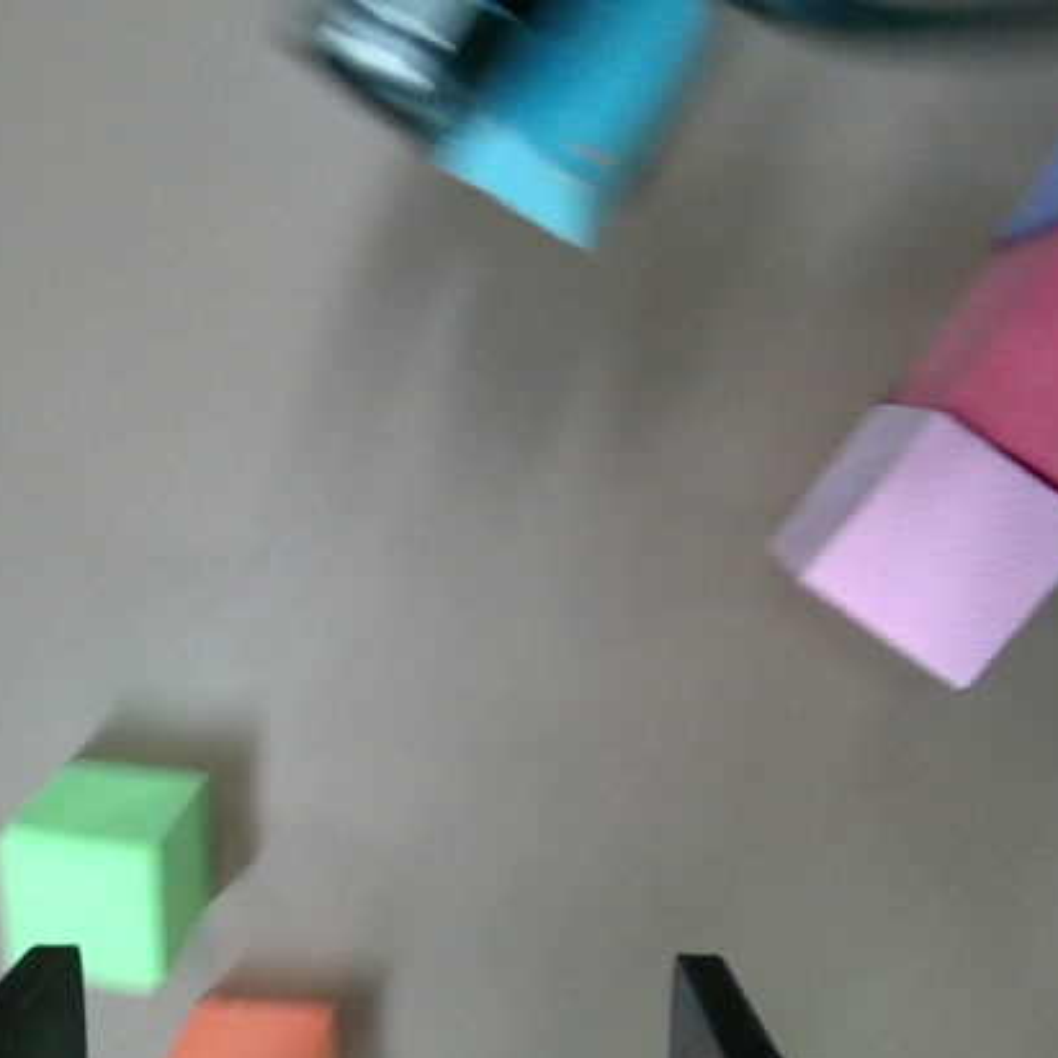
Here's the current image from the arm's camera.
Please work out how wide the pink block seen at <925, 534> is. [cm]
7.9cm
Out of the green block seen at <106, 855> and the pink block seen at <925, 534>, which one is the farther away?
the green block
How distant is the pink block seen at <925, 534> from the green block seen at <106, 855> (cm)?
29.0cm
